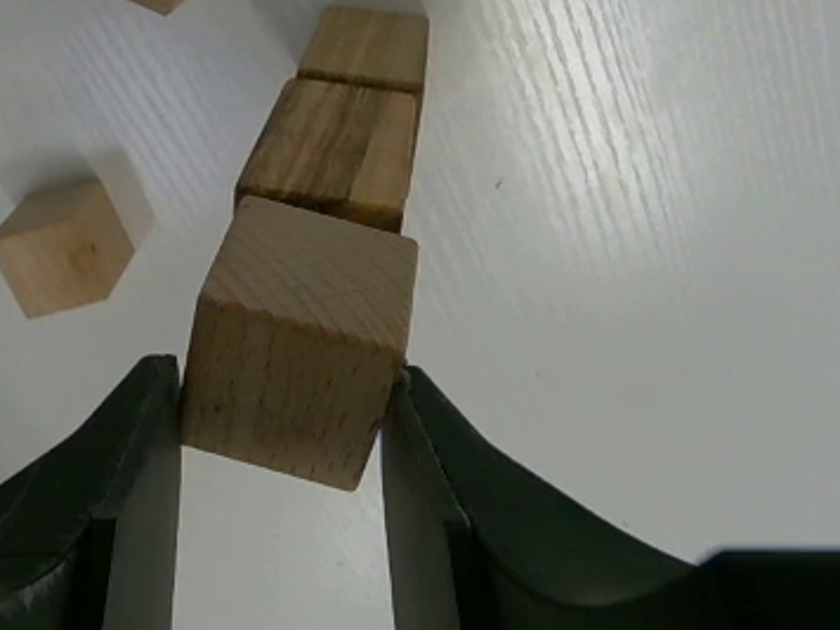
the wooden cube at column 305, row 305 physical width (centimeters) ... 3
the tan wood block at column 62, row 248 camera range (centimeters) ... 28
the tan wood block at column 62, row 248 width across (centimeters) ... 4
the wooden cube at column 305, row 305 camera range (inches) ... 5
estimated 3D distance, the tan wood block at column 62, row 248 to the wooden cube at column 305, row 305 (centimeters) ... 16
